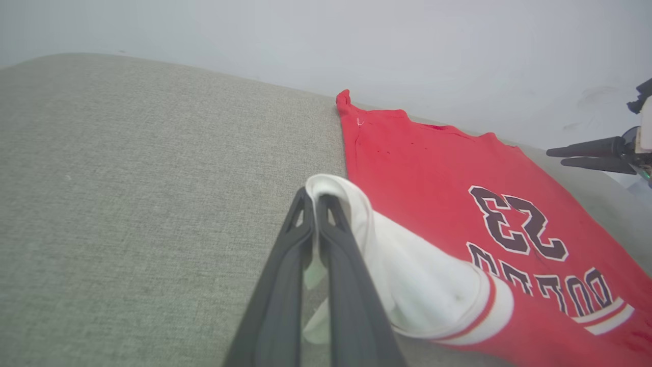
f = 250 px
Which is the more distant of the point at (188, 243) and the pale wall at pixel (357, 41)?
Answer: The pale wall at pixel (357, 41).
If I'm looking through this camera, how far away is the point at (423, 46), in centimetres?
Answer: 51.4 centimeters.
Is the point at (234, 175) more in the foreground than the point at (329, 153)?
Answer: Yes.
